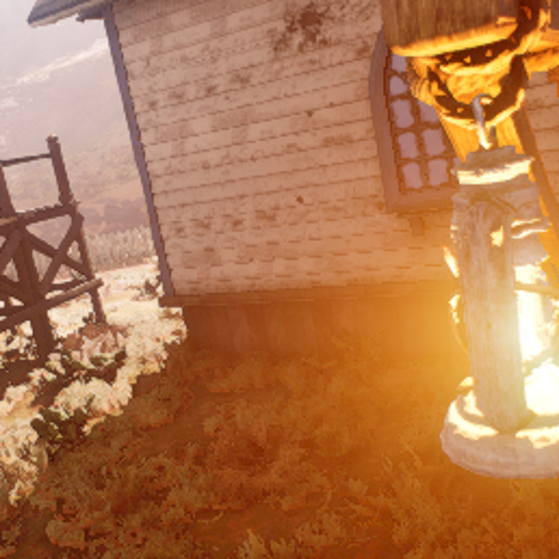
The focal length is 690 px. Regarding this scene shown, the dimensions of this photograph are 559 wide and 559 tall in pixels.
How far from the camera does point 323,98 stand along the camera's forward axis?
792 cm

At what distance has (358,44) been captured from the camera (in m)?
7.58

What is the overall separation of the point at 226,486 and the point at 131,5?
6.25 metres

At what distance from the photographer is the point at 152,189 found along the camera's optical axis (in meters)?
9.40

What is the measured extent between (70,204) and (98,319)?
214cm

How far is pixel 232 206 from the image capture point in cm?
887

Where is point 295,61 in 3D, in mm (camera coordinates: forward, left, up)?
(7966, -168, 2493)

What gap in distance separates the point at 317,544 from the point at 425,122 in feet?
46.5

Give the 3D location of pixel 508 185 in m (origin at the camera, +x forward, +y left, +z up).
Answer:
(0.93, -0.30, 0.12)

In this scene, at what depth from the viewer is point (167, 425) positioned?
7638mm

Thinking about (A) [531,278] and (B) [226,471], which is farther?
(B) [226,471]

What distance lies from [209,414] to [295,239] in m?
2.39

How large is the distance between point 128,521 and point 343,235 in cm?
415

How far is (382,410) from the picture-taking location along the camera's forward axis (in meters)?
6.95

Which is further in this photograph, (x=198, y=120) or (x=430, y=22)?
(x=198, y=120)

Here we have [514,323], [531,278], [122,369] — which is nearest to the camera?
[514,323]

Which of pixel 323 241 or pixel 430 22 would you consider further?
pixel 323 241

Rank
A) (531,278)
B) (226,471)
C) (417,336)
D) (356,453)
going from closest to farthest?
(531,278), (226,471), (356,453), (417,336)

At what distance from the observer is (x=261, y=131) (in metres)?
8.40

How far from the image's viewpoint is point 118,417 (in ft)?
25.7

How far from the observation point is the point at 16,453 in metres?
7.60

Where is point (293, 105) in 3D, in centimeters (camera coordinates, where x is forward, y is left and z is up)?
(811, -15, 203)

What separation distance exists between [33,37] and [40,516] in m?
68.3
